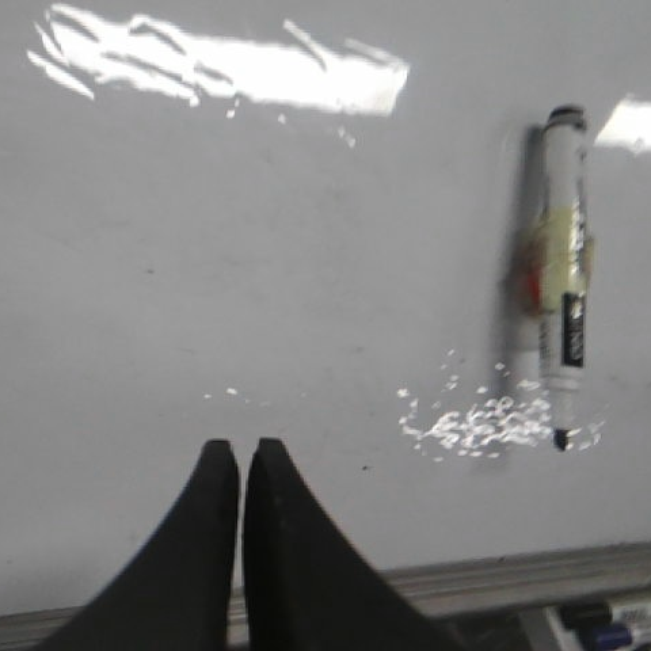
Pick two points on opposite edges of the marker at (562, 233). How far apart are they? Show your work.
Actual size: about 13.9 cm
Opposite edges: (562, 106), (562, 449)
Apparent size = 449 - 106 = 343 px
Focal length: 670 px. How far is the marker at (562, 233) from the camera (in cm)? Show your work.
Depth = focal length * actual size / apparent size = 670 * 13.9 / 343 = 27.2 cm
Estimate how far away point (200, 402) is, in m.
0.229
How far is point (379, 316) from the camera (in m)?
0.251
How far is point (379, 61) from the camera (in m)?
0.256
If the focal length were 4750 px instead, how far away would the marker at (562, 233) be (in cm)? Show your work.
Depth = focal length * actual size / apparent size = 4750 * 13.9 / 343 = 192.5 cm
